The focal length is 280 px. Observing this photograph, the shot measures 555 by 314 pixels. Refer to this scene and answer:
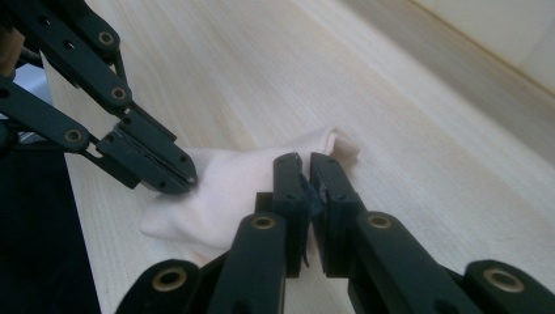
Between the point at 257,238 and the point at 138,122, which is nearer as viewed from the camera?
the point at 257,238

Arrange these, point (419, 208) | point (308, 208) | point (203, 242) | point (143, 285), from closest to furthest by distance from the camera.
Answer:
point (143, 285) → point (308, 208) → point (203, 242) → point (419, 208)

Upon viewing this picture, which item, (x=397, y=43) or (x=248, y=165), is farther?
(x=397, y=43)

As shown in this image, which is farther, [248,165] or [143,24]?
[143,24]

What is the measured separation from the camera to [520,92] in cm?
14.0

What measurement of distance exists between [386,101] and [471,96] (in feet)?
0.14

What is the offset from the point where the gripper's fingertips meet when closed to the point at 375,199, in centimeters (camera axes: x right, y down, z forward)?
(3.8, 1.2, 2.2)

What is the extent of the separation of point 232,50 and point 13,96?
5.12 inches

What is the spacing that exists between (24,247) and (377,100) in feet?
1.06

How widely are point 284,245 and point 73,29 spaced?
11.2 centimetres

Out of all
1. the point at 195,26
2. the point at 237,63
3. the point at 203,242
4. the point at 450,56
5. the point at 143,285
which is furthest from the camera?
the point at 195,26

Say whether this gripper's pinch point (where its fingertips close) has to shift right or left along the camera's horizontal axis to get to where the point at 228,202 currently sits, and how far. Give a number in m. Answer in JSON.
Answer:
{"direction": "left", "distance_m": 0.027}

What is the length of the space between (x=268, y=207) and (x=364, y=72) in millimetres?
120

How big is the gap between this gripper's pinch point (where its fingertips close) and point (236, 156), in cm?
2.7

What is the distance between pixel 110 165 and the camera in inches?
4.37

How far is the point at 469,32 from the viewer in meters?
0.15

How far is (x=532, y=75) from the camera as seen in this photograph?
137 millimetres

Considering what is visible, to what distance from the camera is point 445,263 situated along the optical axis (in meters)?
0.12

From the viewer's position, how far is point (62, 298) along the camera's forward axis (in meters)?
0.23

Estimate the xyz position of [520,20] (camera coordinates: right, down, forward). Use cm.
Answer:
(10.8, -6.1, 12.6)

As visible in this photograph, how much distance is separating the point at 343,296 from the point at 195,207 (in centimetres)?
7.2

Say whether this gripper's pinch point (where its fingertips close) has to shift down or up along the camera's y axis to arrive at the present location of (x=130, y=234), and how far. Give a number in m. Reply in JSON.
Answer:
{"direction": "down", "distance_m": 0.034}

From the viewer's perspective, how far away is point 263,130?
6.46 inches

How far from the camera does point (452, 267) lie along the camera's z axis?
0.383 ft

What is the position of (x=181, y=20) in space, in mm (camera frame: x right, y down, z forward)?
(-75, -109, 223)

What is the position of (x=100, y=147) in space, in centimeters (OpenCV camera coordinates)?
(-6.5, -0.4, 10.5)

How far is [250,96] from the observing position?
0.579ft
